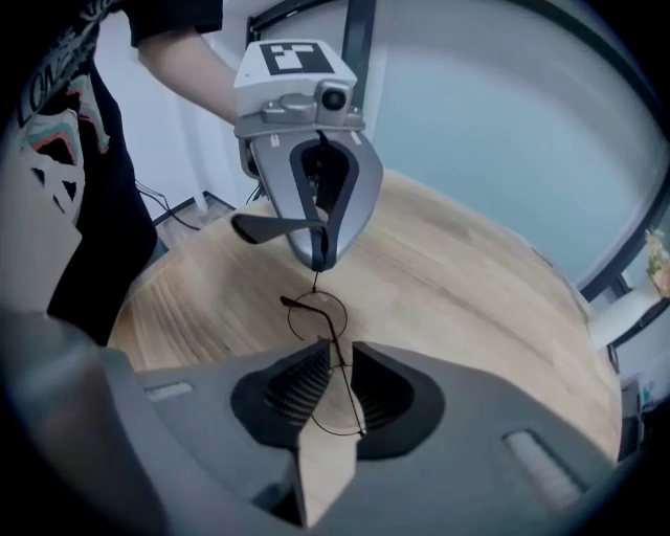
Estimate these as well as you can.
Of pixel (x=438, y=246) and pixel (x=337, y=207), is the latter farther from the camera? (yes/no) no
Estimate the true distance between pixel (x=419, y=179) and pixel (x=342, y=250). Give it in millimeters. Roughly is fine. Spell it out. nine hundred seven millimetres
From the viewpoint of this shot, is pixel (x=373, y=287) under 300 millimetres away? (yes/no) yes
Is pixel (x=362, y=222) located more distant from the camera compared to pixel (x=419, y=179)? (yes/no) no
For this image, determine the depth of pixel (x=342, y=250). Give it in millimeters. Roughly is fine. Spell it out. ninety-one millimetres
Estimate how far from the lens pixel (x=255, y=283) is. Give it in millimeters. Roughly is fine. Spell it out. one hundred sixty millimetres
